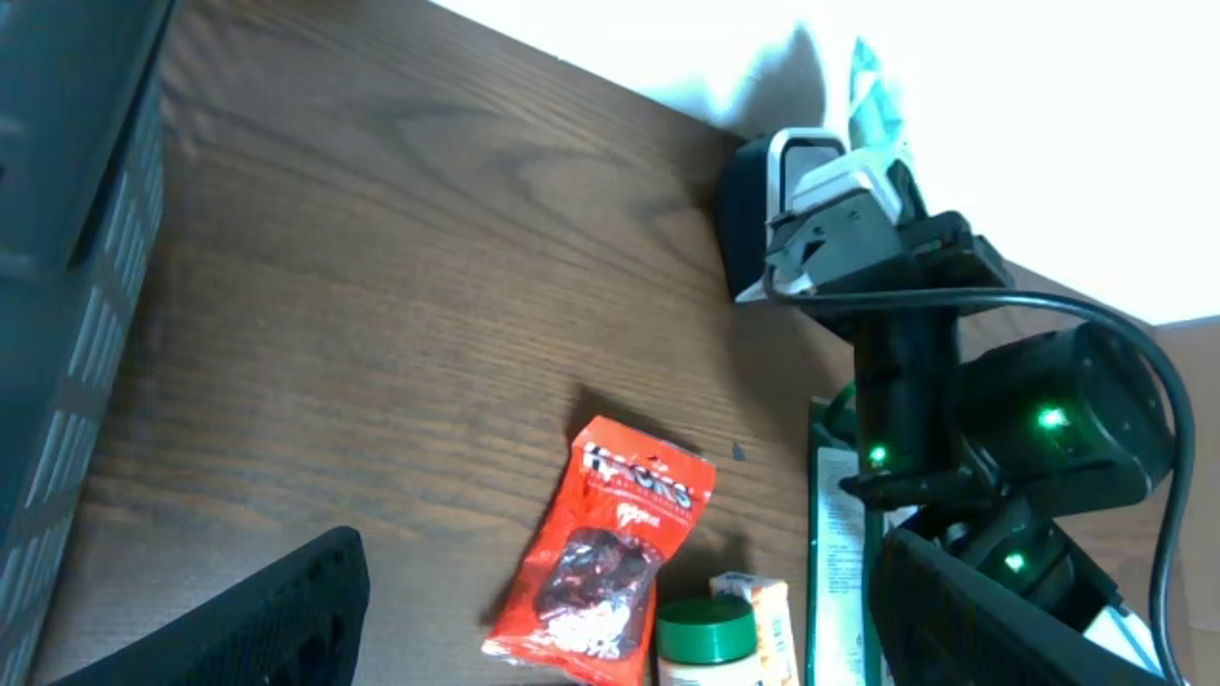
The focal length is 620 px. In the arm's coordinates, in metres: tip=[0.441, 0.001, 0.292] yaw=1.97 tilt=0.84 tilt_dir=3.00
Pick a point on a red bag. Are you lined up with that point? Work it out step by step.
Red bag: pixel (574, 625)
Spot straight below the gripper: (344, 506)
Offset right in the image ≈ 0.132 m
Offset up in the image ≈ -0.069 m
Image right, in the arm's axes = (cos(yaw), sin(yaw)) = (cos(1.97), sin(1.97)) = (-0.389, 0.921)
Image up, in the arm's axes = (-sin(yaw), cos(yaw)) = (-0.921, -0.389)
Move = offset right × image right + offset up × image up = 0.132 × (-0.389, 0.921) + (-0.069) × (-0.921, -0.389) = (0.012, 0.148) m
Goal = tip + move = (0.441, 0.001) + (0.012, 0.148) = (0.453, 0.149) m
Distance to move = √(0.012² + 0.148²) = 0.148 m
Lined up (within 0.02 m)? 0.148 ≥ 0.02, so no
